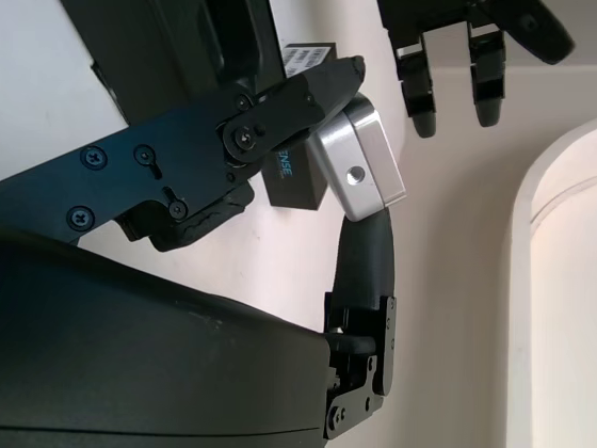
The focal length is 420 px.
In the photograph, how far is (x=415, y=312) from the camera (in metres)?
0.758

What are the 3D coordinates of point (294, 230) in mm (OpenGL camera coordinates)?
(-3, -6, -371)

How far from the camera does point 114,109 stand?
17.2 cm

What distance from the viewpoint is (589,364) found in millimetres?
673

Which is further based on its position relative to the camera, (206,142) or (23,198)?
(206,142)

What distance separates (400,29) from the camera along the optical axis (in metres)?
0.294

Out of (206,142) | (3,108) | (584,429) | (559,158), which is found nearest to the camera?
(206,142)

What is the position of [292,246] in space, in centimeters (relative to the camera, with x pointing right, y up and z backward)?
(-0.5, -2.0, -37.2)

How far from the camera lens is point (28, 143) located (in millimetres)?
140

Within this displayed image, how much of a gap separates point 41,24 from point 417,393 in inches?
27.96

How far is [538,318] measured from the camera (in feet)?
2.365

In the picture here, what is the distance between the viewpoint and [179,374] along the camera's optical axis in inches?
2.53

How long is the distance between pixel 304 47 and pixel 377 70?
1.100ft

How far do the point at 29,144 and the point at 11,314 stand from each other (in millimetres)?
115

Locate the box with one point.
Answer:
(179, 31)

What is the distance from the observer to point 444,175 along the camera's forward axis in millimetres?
895

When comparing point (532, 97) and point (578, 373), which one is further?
point (532, 97)

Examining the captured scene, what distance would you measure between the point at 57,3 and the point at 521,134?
3.257 feet
